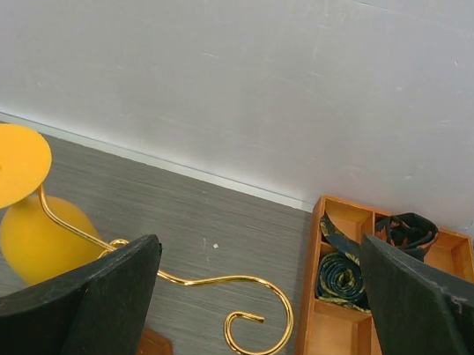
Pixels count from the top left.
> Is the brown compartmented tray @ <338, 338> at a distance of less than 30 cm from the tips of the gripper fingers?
Nope
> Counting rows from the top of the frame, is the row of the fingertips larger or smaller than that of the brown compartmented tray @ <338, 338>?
Smaller
